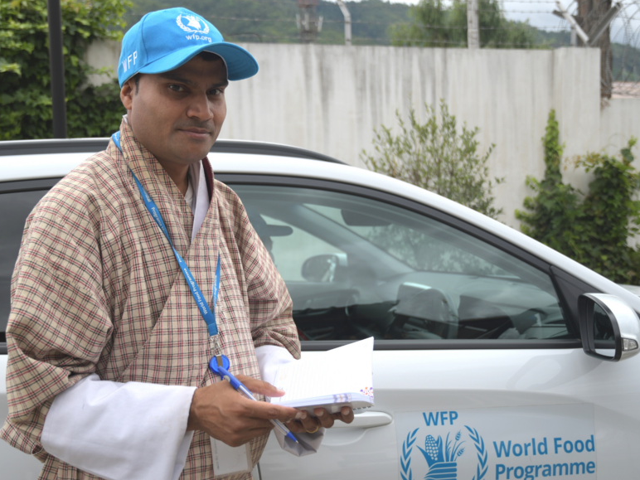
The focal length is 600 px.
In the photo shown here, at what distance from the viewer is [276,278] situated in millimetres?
1458

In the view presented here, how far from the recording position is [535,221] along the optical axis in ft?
24.4

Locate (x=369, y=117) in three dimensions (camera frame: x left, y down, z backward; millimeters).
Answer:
(-560, -1397, -6917)

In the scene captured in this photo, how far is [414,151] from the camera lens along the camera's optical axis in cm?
620

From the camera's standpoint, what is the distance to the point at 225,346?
1.19 m

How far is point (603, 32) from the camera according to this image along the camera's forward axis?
7.72m

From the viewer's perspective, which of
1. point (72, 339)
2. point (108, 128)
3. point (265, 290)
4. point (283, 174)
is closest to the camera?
point (72, 339)

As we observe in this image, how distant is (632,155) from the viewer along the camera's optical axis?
7.59 m

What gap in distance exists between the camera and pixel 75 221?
1057 mm

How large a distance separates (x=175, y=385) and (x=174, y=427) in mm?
104

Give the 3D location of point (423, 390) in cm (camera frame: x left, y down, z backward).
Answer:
(-28, 41, -166)

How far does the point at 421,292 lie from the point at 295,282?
608 mm

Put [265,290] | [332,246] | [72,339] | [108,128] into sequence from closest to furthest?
[72,339] → [265,290] → [332,246] → [108,128]

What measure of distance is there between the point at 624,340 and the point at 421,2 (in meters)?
6.81

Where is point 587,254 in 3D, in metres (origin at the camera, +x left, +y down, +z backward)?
(-3.23, 0.18, -7.40)

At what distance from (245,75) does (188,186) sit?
284 mm

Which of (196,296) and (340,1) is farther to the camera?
(340,1)

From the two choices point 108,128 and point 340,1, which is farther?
point 340,1

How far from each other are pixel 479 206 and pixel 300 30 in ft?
9.73

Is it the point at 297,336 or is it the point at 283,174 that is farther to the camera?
the point at 283,174

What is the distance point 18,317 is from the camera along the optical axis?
976 millimetres

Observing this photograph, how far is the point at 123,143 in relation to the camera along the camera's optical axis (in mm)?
1204

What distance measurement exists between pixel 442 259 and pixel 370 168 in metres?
4.53
